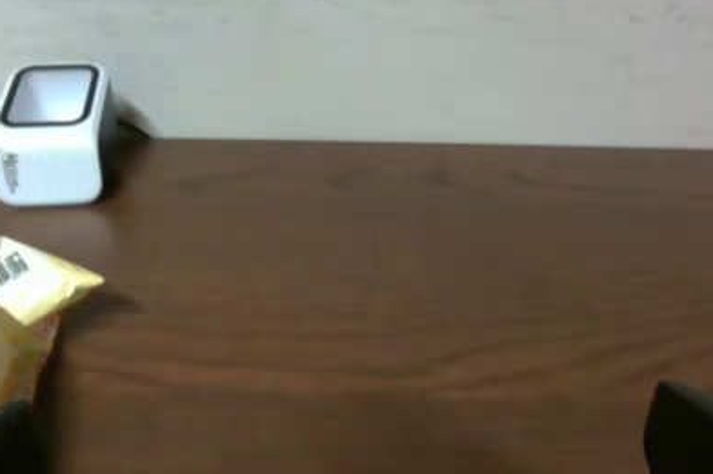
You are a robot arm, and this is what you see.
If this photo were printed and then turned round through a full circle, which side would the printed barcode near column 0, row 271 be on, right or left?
left
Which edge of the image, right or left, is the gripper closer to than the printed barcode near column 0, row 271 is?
right
